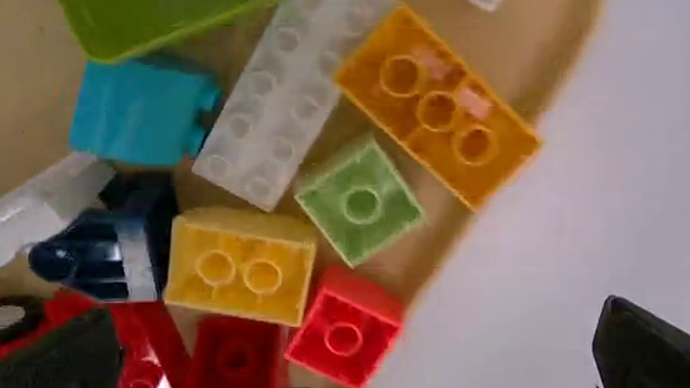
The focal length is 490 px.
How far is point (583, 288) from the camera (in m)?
0.197
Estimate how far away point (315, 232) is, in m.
0.174
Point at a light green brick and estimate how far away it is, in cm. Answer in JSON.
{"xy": [360, 202], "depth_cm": 16.3}
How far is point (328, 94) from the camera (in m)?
0.162
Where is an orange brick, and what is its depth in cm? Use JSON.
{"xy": [439, 109], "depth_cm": 15.5}
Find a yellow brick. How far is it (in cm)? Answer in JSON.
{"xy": [241, 265], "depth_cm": 16.6}
